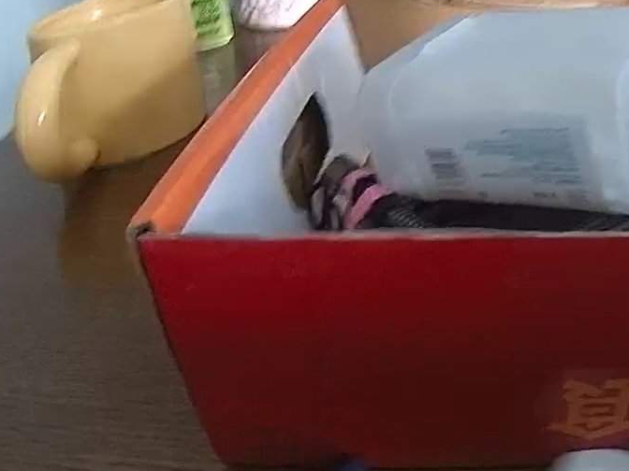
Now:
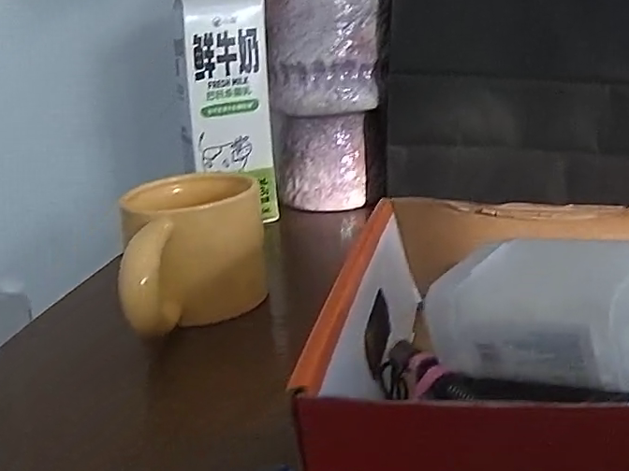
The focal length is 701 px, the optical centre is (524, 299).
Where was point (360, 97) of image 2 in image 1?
out of view
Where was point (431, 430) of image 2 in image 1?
[337, 277]
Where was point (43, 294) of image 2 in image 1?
hidden
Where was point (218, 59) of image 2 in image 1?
out of view
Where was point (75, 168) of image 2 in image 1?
[22, 17]
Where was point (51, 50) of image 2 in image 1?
out of view
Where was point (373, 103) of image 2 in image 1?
out of view
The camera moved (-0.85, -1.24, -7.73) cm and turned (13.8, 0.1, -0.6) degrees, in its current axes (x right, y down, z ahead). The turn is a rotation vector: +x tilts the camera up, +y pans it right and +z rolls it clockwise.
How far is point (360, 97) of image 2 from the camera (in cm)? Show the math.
Same point in image 1: out of view, so can't triangulate
Depth by eye ~ 58.8 cm
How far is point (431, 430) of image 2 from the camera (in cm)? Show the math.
Same point in image 1: (337, 277)
Lens distortion: small
Without the rotation = (337, 277) rotated by (-13.8, -0.1, 0.6) degrees = (331, 446)
Disparity in x = 331 - 431 = -100 px
Pixels from centre = 331 - 524 = -193 px
Depth = (focal length * move right - pixels from centre * move ahead) / disparity = (701 * (-0.85) - (-193) * (-7.73)) / (-100) = (-595.85 - 1491.89) / (-100) = -2087.74 / (-100) = 20.9 cm
